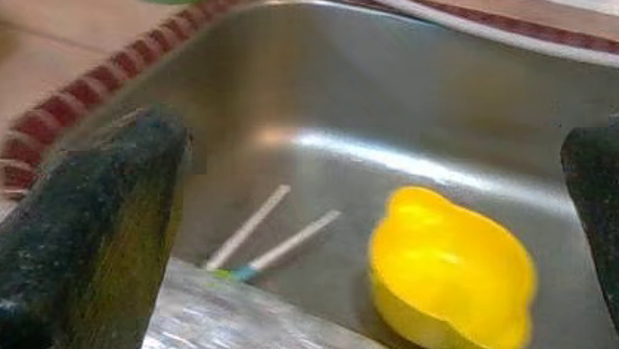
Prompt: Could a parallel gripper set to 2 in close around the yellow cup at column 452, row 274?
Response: no

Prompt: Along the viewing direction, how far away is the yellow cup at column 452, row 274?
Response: around 0.393 m

